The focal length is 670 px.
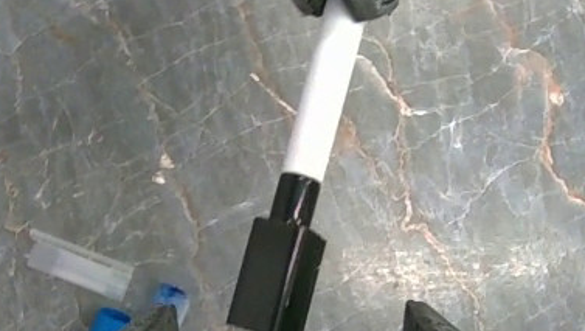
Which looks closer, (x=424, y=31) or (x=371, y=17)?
(x=371, y=17)

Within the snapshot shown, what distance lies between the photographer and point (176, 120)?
27.3 cm

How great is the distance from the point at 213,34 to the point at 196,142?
0.043m

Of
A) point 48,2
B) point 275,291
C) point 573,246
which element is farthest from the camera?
point 573,246

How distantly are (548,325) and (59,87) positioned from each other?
0.754ft

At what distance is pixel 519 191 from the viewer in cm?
28.8

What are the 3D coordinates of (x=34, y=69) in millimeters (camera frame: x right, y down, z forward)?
(-101, -37, 267)

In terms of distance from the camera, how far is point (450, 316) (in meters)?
0.287

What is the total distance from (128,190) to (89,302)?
0.049m

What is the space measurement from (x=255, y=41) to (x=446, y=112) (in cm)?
8.4

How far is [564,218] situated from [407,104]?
0.281 feet

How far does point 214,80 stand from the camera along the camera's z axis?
0.899 ft

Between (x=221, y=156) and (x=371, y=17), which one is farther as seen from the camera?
(x=221, y=156)

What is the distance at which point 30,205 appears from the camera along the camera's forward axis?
0.881ft

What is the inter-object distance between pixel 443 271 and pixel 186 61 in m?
0.138

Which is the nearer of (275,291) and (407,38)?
(275,291)

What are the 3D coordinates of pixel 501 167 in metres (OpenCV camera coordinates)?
(0.089, 0.001, 0.286)

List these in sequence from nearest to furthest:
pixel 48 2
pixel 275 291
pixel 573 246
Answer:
pixel 275 291
pixel 48 2
pixel 573 246

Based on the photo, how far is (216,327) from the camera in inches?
10.91

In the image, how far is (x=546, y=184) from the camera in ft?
0.947

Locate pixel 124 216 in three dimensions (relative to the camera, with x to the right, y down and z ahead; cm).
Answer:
(-6.8, 2.1, 27.2)

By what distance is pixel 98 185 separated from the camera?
271 millimetres

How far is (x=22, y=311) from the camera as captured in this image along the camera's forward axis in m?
0.269
